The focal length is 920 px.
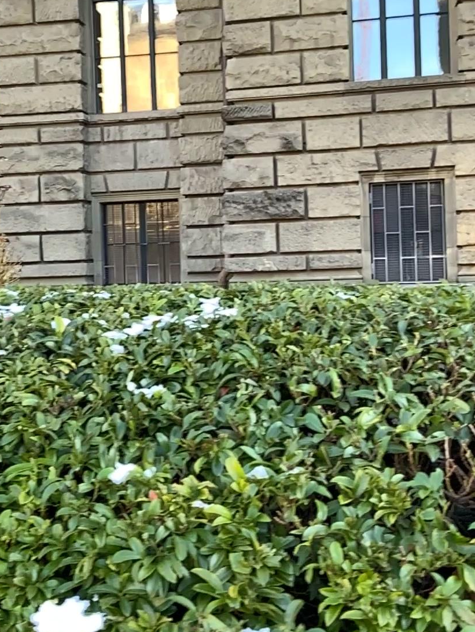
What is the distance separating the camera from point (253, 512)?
6.89 feet

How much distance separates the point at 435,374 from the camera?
2.50 metres

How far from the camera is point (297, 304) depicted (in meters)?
3.19

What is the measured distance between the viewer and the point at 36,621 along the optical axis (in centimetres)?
191

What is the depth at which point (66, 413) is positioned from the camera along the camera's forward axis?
8.15 ft

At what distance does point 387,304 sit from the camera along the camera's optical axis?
10.2 ft

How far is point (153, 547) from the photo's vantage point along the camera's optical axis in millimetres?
2035

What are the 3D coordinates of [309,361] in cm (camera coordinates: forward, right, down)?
(260, 20, 12)

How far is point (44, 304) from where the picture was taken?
3.22m

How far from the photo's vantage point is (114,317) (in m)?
3.03

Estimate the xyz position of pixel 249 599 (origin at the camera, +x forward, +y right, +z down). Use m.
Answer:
(1.93, 0.02, 0.58)

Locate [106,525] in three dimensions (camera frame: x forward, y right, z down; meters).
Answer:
(2.09, -0.30, 0.47)
